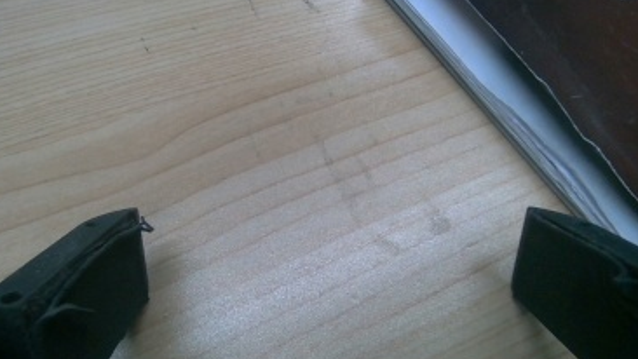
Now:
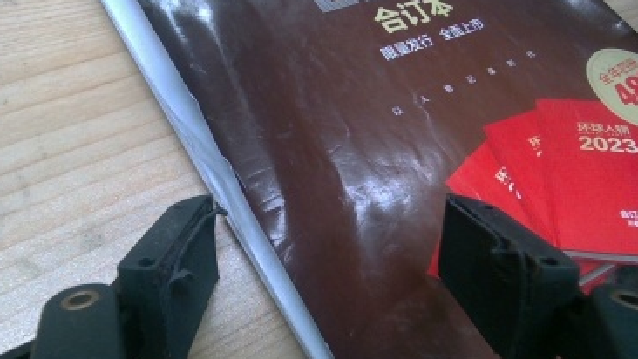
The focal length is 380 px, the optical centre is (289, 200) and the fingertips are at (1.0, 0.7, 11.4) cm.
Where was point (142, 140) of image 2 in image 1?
[460, 129]
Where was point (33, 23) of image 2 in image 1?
[337, 26]
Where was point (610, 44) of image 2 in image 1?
out of view
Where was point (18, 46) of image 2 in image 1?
[329, 46]
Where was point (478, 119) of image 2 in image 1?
out of view
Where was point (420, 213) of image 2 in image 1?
out of view
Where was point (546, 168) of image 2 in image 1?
out of view
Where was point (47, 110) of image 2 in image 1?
[368, 101]
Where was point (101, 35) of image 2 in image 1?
[397, 34]
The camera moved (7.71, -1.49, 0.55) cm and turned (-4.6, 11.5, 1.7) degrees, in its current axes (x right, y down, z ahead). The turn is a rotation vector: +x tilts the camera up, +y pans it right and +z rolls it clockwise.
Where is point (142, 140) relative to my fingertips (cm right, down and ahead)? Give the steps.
Match in image 1: (460, 129)
Lens distortion: small
Without the rotation = (460, 129) rotated by (4.6, -11.5, -1.7) degrees = (375, 99)
Disparity in x = 375 - 142 = 233 px
Pixels from centre = 375 - 289 = 86 px
Depth = (focal length * move right - pixels from centre * move ahead) / disparity = (380 * 7.71 - 86 * 0.55) / 233 = (2929.8 - 47.3) / 233 = 2882.5 / 233 = 12.4 cm
Right of the camera = (x - centre x) * depth / focal length = (142 - 289) * 12.4 / 380 = -4.8 cm
Down from the camera = (y - centre y) * depth / focal length = (140 - 200) * 12.4 / 380 = -2.0 cm
Offset = (right, down, depth) - fingertips = (-4.8, -2.0, 12.4) - (1.0, 0.7, 11.4) = (-5.8, -2.7, 1.0) cm
Is that point where the fingertips would close? no
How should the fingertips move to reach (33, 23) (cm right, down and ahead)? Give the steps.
Match in image 1: (337, 26)
Lens distortion: small
Without the rotation = (337, 26) rotated by (4.6, -11.5, -1.7) degrees = (255, -12)
Disparity in x = 255 - 33 = 222 px
Pixels from centre = 255 - 289 = -34 px
Depth = (focal length * move right - pixels from centre * move ahead) / disparity = (380 * 7.71 - (-34) * 0.55) / 222 = (2929.8 - (-18.7)) / 222 = 2948.5 / 222 = 13.3 cm
Right of the camera ≈ -9.1 cm
Down from the camera ≈ -6.3 cm
Offset = (right, down, depth) - fingertips = (-9.1, -6.3, 13.3) - (1.0, 0.7, 11.4) = (-10.1, -7.0, 1.9) cm
Is that point where the fingertips would close? no
